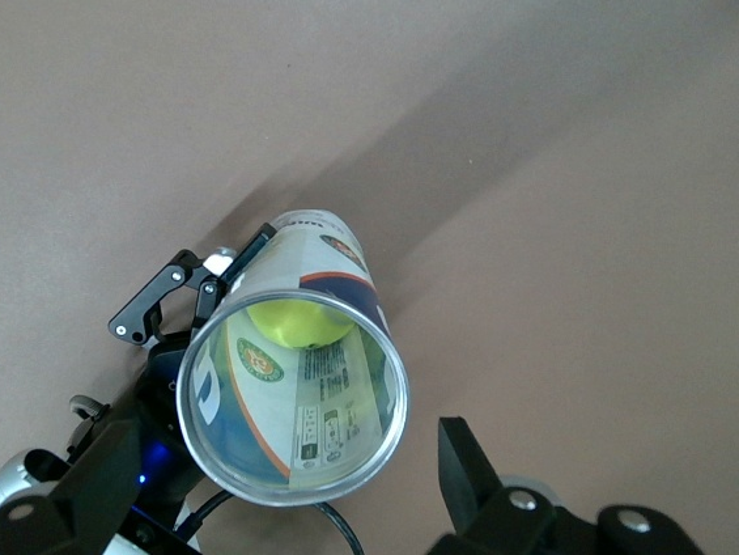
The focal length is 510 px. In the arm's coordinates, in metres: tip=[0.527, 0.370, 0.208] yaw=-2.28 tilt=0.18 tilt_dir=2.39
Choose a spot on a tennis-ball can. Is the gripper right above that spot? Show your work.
Tennis-ball can: pixel (292, 392)
Spot straight below the gripper: (300, 315)
Error right in the image ≈ -0.003 m
Error up in the image ≈ -0.025 m
Image right, in the arm's axes = (cos(yaw), sin(yaw)) = (cos(-2.28), sin(-2.28)) = (-0.651, -0.759)
Image up, in the arm's axes = (-sin(yaw), cos(yaw)) = (0.759, -0.651)
Move = error right × image right + error up × image up = -0.003 × (-0.651, -0.759) + (-0.025) × (0.759, -0.651) = (-0.017, 0.019) m
Goal = tip + move = (0.527, 0.370) + (-0.017, 0.019) = (0.510, 0.389) m
Length of the move = √((-0.017)² + 0.019²) = 0.025 m
Lined up (within 0.02 m)? 0.025 ≥ 0.02, so no
